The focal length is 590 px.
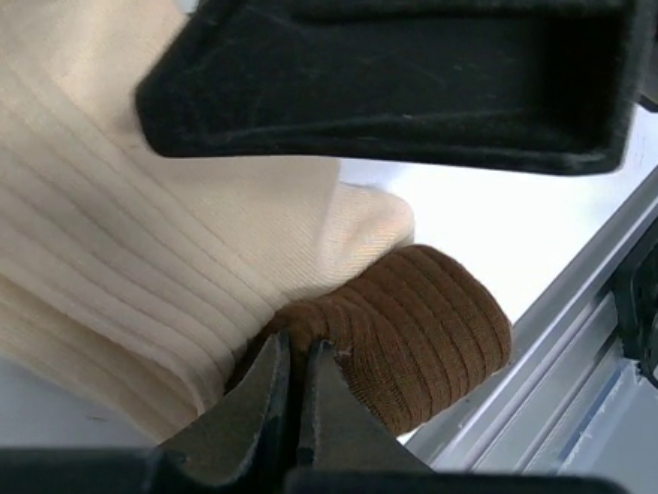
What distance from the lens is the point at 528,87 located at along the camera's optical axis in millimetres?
97

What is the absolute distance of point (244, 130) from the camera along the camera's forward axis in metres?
0.101

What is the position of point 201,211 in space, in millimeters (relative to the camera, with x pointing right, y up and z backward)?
(-30, 8, -139)

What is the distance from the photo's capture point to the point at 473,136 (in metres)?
0.097

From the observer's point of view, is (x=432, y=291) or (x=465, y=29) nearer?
(x=465, y=29)

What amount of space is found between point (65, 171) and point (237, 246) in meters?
0.043

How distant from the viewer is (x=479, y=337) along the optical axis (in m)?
0.158

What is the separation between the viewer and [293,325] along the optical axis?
148mm

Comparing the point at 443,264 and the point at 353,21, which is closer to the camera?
the point at 353,21

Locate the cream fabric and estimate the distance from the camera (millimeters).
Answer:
(32, 189), 114 millimeters

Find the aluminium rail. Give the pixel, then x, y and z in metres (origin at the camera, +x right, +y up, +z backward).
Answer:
(600, 309), at (0.142, -0.032, -0.303)

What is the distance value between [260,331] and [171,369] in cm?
2.6

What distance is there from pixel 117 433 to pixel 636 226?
302mm

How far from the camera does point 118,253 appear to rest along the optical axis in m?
0.126

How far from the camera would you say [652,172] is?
356 millimetres

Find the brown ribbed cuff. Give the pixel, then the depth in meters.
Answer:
(428, 339), 0.154 meters

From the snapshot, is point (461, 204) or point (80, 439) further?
point (461, 204)

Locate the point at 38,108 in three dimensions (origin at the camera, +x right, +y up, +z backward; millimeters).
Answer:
(-57, 27, -115)

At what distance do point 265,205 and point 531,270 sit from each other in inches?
6.02

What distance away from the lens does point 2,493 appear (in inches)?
1.25
